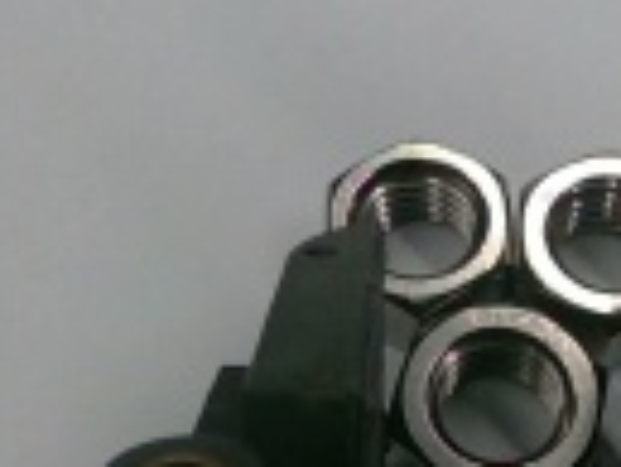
Prompt: is pixel <204, 7> more distant from the lens than pixel <16, 402>
Response: yep

Prompt: Guess how far pixel <575, 349> is from the lens. Tell me briefly.
Response: Around 3.6 inches.

Prompt: From where this photo was taken, how far away is pixel <7, 175>? Tell me briefly.
Response: Looks like 5.5 inches.

